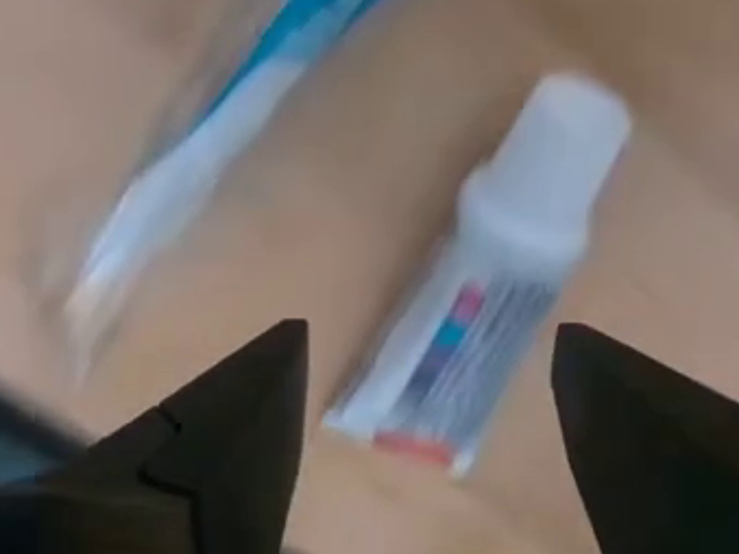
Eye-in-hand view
### Edge to edge, how wide is the small white tube located at (419, 404)? Give it in m.
0.025 meters

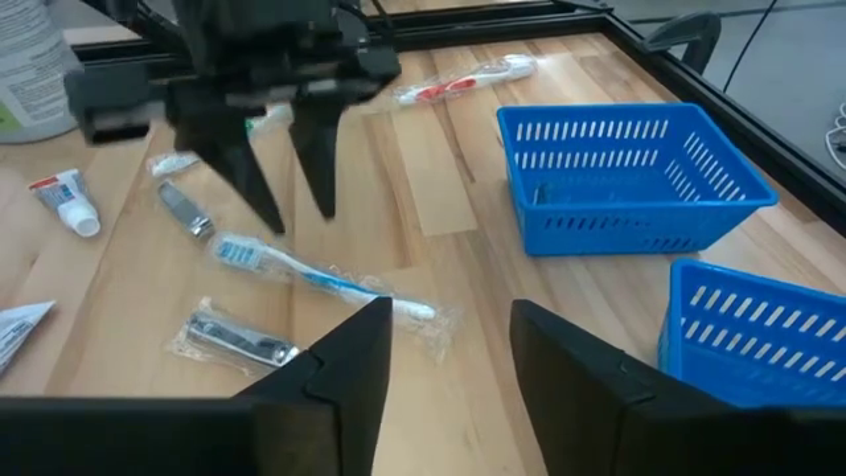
### Edge to edge, how wide is the blue slotted plastic bin located at (632, 179)? Give it in m.
0.155 meters

